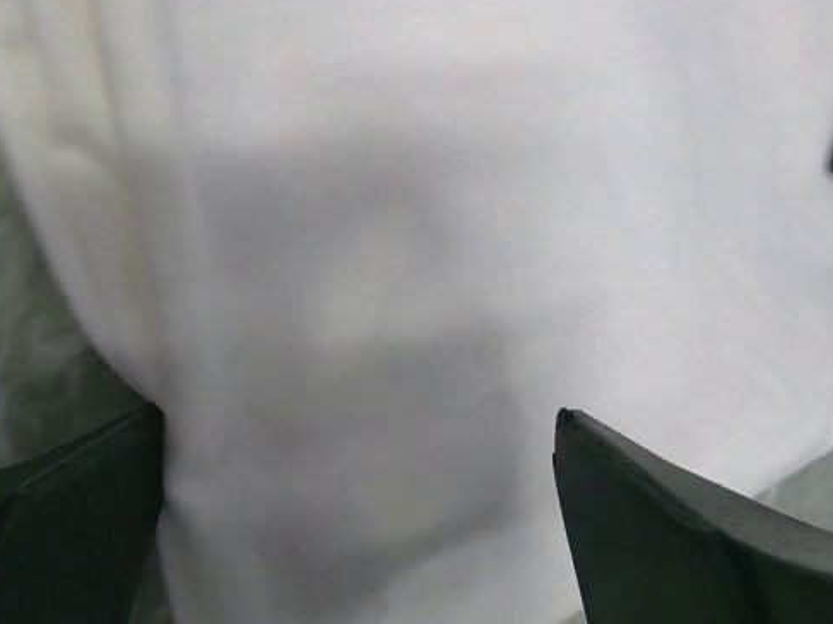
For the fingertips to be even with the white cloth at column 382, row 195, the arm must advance 5 cm.
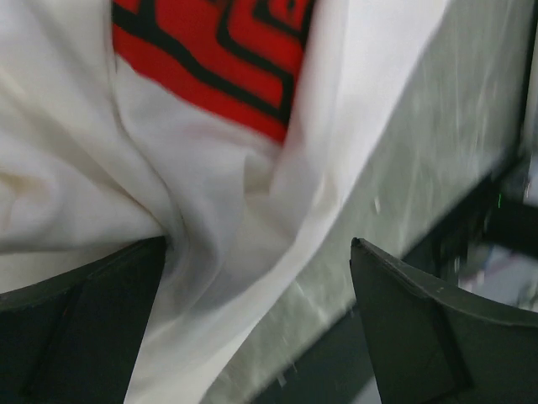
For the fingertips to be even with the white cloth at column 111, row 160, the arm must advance 2 cm.
